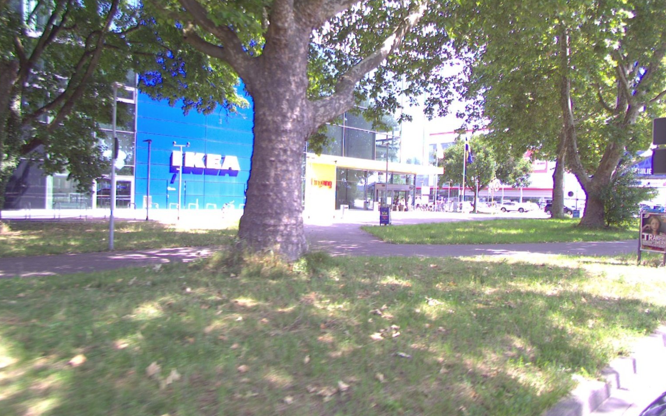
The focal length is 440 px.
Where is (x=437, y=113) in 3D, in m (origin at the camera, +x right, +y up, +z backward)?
(4.04, 3.56, -17.36)

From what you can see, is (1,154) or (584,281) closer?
(584,281)

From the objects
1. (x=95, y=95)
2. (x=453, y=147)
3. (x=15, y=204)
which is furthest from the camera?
(x=453, y=147)

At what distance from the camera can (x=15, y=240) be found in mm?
13136

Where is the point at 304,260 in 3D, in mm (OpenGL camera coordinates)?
(-476, -816, -7083)

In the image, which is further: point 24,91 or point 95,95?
point 24,91

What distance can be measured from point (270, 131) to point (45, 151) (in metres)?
14.1

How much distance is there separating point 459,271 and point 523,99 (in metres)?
16.3

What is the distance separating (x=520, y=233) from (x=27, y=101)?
854 inches

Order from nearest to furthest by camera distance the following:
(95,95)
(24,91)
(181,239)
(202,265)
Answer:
(202,265), (181,239), (95,95), (24,91)

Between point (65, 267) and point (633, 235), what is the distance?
63.1 feet

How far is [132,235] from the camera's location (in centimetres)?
1514

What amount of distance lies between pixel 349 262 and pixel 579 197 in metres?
45.3

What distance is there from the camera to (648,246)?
1055cm

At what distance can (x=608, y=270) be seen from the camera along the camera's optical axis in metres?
8.54

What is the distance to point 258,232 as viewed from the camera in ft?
24.1

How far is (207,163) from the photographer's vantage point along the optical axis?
3287cm

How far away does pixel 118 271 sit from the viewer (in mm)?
7232

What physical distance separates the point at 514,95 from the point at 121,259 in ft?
60.0

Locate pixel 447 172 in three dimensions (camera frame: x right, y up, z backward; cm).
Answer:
(1615, 491, -6373)

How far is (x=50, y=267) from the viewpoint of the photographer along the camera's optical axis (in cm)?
850

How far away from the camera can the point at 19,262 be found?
900 cm
